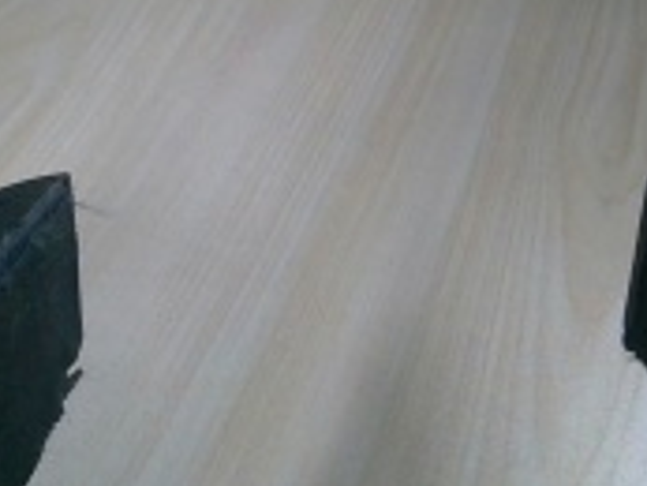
How far does the camera sit from the spot at x=562, y=177 (inches)? Number only. Answer: 9
Of the spot at x=551, y=278 and the spot at x=316, y=57, which sits deeper in the scene? Answer: spot at x=316, y=57
For the spot at x=35, y=99 and the spot at x=484, y=476, how much farther from the camera is the first (inches)? Number only. Answer: 2
Depth of the spot at x=532, y=297 from the viewer (inches)? Number only. Answer: 8
In this picture, how far from the camera is the spot at x=155, y=330 (inches)? Number only. Answer: 7
